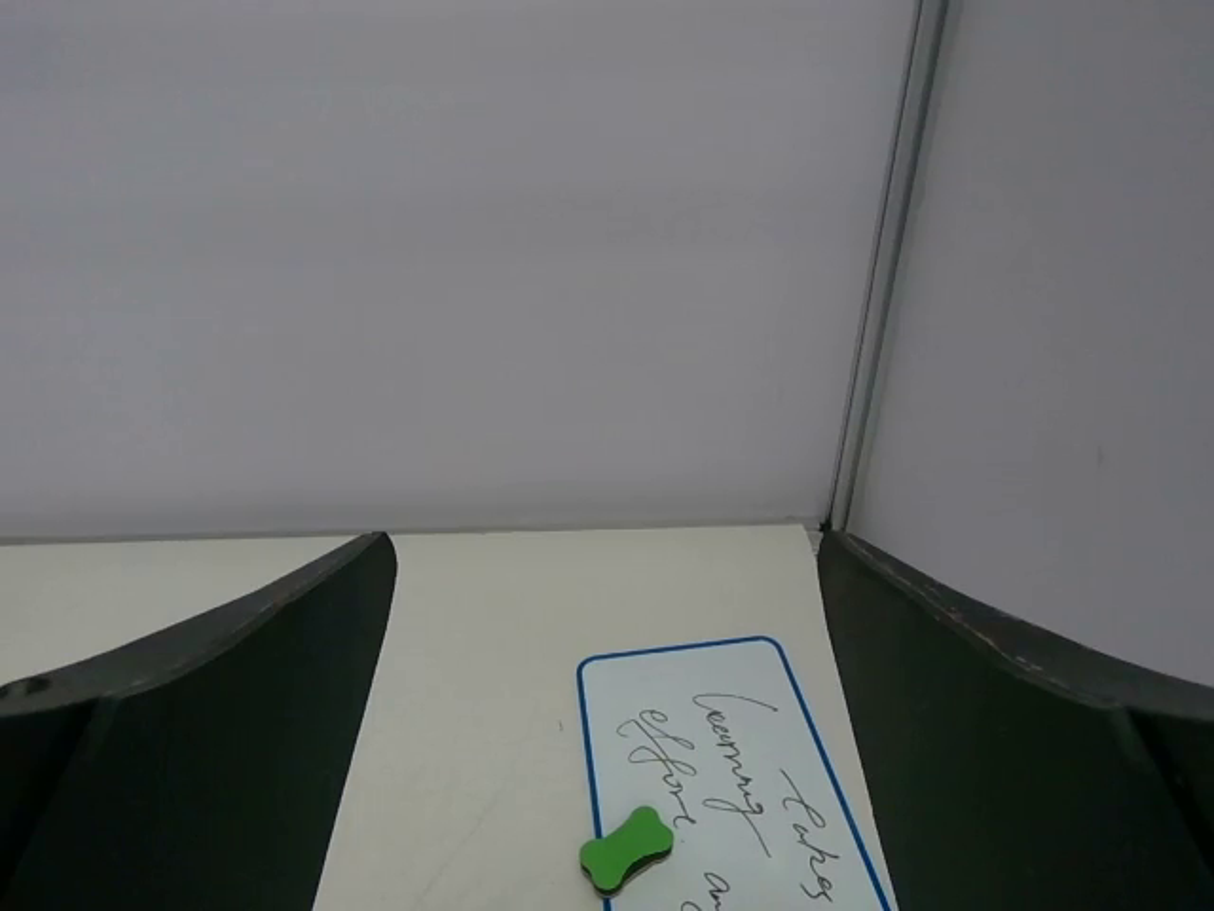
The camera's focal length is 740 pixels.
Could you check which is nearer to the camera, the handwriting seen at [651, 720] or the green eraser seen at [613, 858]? green eraser
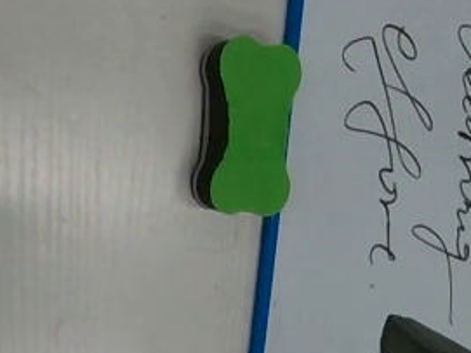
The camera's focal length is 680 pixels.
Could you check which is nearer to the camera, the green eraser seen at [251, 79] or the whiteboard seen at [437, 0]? green eraser
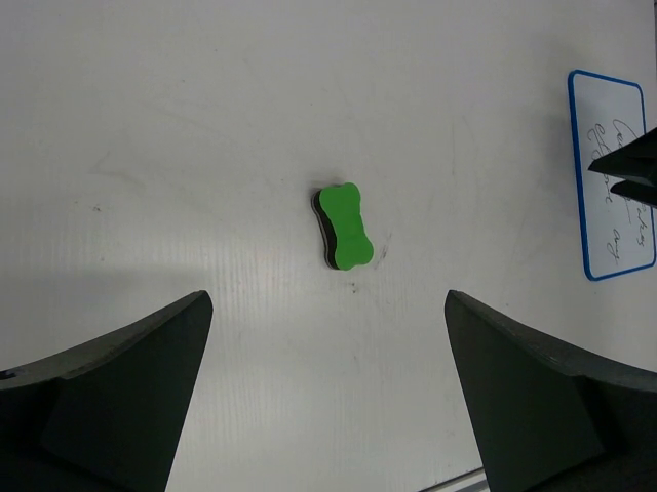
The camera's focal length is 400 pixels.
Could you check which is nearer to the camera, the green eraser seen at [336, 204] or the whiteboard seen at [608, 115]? green eraser
